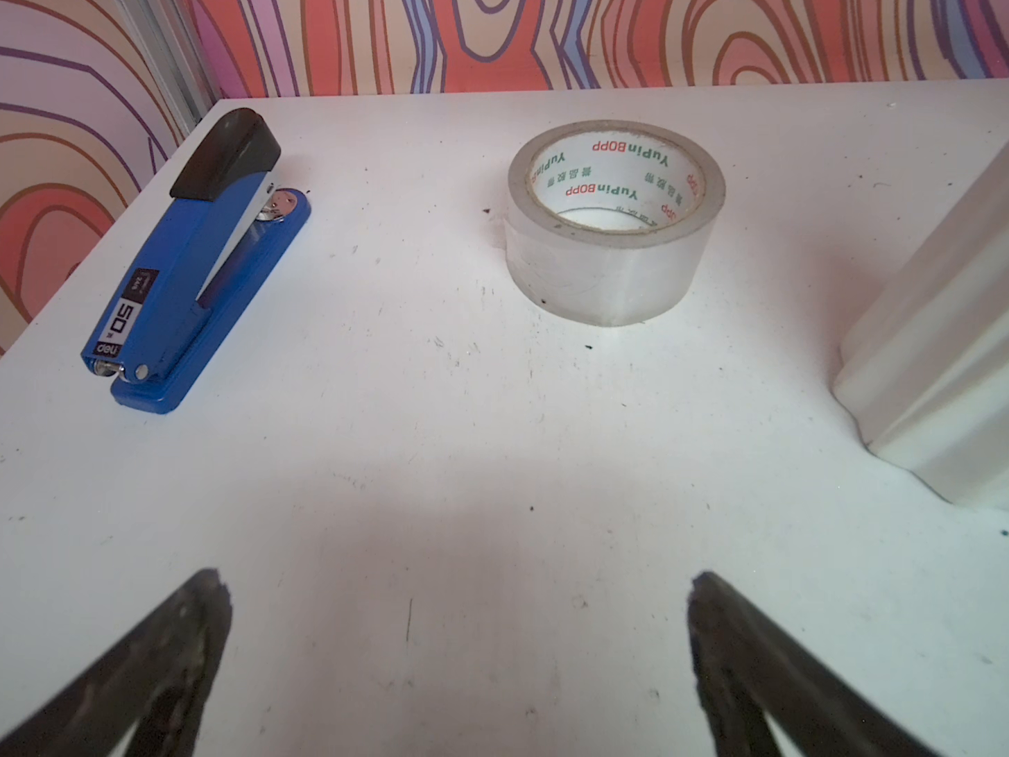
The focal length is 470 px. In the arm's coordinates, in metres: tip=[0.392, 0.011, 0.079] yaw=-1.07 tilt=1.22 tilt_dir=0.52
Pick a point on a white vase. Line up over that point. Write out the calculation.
White vase: pixel (976, 377)
Spot straight below the gripper: (462, 666)
Gap right in the picture ≈ 0.155 m
Gap up in the picture ≈ 0.056 m
Picture right, in the arm's axes = (cos(yaw), sin(yaw)) = (cos(-1.07), sin(-1.07)) = (0.480, -0.877)
Picture up, in the arm's axes = (-sin(yaw), cos(yaw)) = (0.877, 0.480)
Move = gap right × picture right + gap up × picture up = 0.155 × (0.480, -0.877) + 0.056 × (0.877, 0.480) = (0.124, -0.109) m
Target = tip + move = (0.392, 0.011) + (0.124, -0.109) = (0.516, -0.098) m
Length of the move = √(0.124² + (-0.109)²) = 0.165 m
Lined up before moving (within 0.02 m)? 0.165 ≥ 0.02, so no
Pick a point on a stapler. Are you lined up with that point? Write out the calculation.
Stapler: pixel (227, 229)
Spot straight below the gripper: (462, 666)
Gap right in the picture ≈ -0.115 m
Gap up in the picture ≈ 0.168 m
Picture right, in the arm's axes = (cos(yaw), sin(yaw)) = (cos(-1.07), sin(-1.07)) = (0.480, -0.877)
Picture up, in the arm's axes = (-sin(yaw), cos(yaw)) = (0.877, 0.480)
Move = gap right × picture right + gap up × picture up = -0.115 × (0.480, -0.877) + 0.168 × (0.877, 0.480) = (0.092, 0.181) m
Target = tip + move = (0.392, 0.011) + (0.092, 0.181) = (0.484, 0.192) m
Length of the move = √(0.092² + 0.181²) = 0.203 m
Lined up (within 0.02 m)? 0.203 ≥ 0.02, so no
